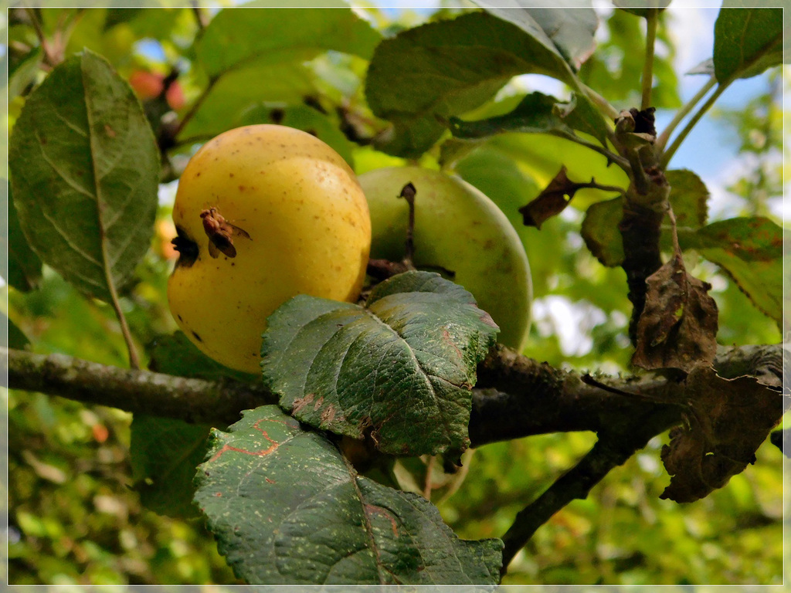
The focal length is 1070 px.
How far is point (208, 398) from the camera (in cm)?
34.0
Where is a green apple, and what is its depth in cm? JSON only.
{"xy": [455, 240], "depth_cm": 34.3}
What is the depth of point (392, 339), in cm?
26.8
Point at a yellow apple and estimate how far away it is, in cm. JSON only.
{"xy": [263, 236], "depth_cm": 30.0}
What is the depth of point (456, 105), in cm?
37.8
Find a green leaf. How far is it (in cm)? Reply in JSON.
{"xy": [324, 515], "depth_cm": 24.2}
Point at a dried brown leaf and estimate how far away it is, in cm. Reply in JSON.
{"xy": [718, 432], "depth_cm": 27.8}
